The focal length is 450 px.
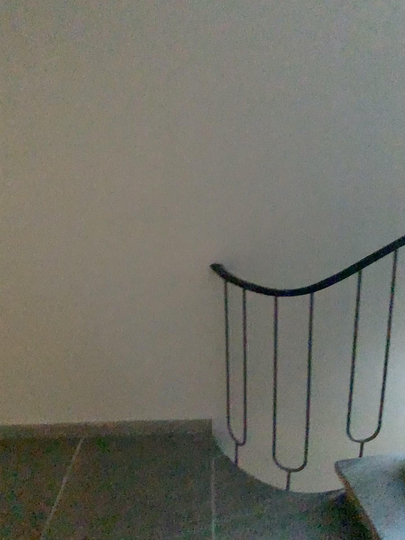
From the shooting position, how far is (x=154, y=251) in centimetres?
208

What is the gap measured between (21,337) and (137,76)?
135cm

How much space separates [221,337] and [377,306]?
29.9 inches

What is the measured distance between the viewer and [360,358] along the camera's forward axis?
2211 millimetres

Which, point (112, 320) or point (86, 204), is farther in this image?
point (112, 320)

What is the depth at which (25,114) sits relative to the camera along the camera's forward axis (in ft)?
6.25

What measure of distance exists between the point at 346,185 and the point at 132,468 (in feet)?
5.32

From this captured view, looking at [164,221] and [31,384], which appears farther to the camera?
[31,384]

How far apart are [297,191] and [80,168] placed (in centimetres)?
97

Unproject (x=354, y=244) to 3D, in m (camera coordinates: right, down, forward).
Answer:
(0.70, -0.09, 2.07)

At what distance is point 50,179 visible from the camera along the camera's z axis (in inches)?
78.1

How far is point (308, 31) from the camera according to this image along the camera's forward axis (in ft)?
5.94

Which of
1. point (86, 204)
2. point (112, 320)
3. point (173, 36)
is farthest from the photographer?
point (112, 320)

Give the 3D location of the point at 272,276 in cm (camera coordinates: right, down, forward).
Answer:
(33, 6, 211)

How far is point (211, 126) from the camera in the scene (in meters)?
1.92

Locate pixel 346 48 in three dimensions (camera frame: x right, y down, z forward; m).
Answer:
(0.59, -0.88, 1.83)

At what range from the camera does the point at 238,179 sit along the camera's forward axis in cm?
199

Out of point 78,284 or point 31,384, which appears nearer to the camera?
point 78,284

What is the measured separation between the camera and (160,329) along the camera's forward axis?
7.20 feet

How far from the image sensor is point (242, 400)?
89.9 inches

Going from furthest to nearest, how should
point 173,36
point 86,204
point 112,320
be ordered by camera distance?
point 112,320
point 86,204
point 173,36

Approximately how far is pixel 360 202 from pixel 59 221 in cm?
136

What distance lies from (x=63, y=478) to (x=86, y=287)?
34.8 inches
